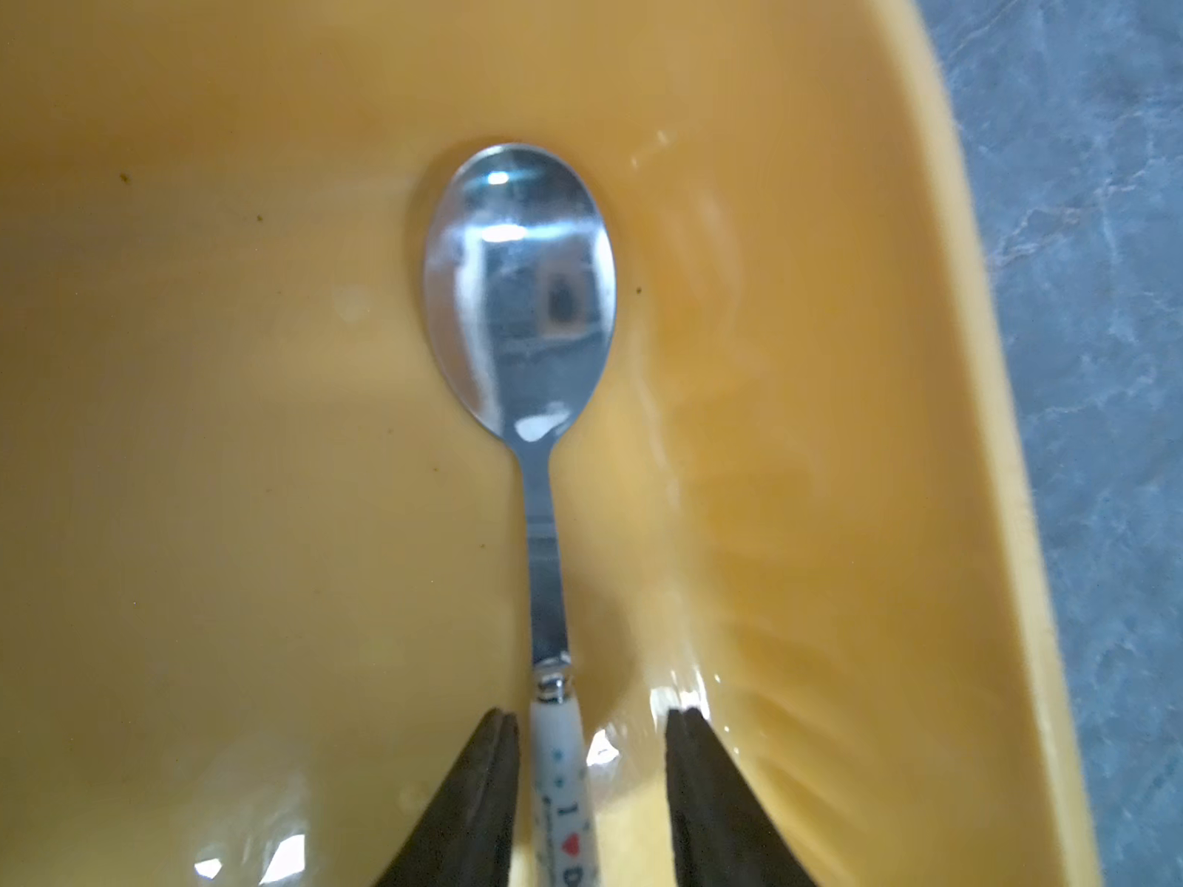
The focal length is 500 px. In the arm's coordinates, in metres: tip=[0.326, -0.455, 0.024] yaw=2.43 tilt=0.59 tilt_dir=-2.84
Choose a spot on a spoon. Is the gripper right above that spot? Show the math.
Spoon: at (521, 292)
Spot straight below the gripper: (583, 719)
Error right in the image ≈ -0.013 m
Error up in the image ≈ 0.078 m
Image right, in the arm's axes = (cos(yaw), sin(yaw)) = (cos(2.43), sin(2.43)) = (-0.757, 0.653)
Image up, in the arm's axes = (-sin(yaw), cos(yaw)) = (-0.653, -0.757)
Move = error right · image right + error up · image up = -0.013 · (-0.757, 0.653) + 0.078 · (-0.653, -0.757) = (-0.041, -0.068) m
Target = tip + move = (0.326, -0.455) + (-0.041, -0.068) = (0.285, -0.523) m
Length of the move = √((-0.041)² + (-0.068)²) = 0.079 m
Lined up (within 0.02 m)? 0.079 ≥ 0.02, so no
